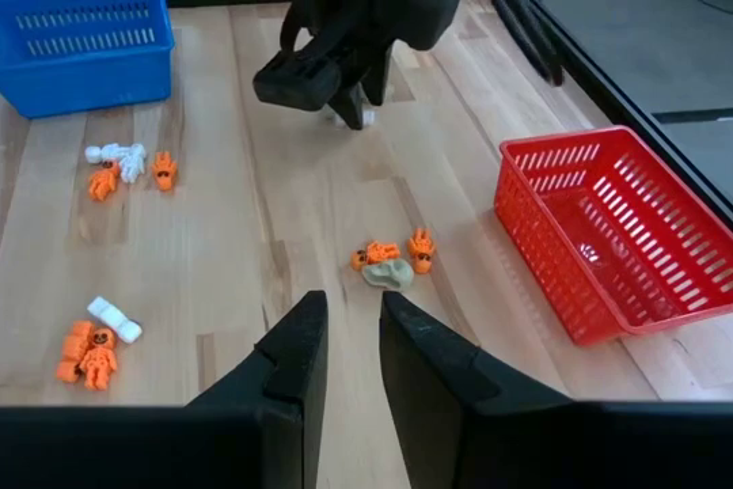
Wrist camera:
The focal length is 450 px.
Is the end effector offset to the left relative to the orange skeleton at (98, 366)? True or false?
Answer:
False.
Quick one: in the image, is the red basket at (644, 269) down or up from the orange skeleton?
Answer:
Up.
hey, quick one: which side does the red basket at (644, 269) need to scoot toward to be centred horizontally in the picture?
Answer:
Left.
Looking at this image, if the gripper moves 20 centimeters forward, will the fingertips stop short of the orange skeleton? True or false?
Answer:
False.
